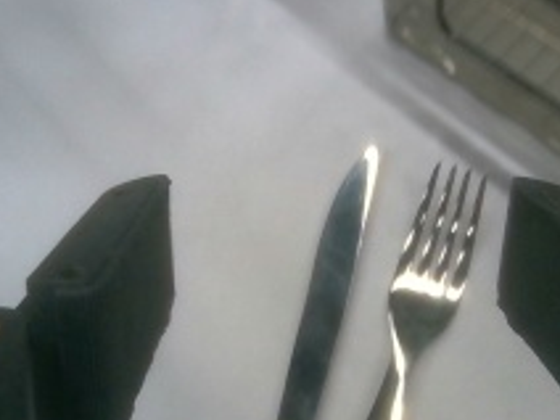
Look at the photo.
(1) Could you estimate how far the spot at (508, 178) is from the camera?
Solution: about 0.216 m
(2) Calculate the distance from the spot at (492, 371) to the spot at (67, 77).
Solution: about 0.226 m
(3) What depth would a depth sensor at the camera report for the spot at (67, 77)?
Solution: about 0.276 m
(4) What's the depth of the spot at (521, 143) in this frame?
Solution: about 0.218 m
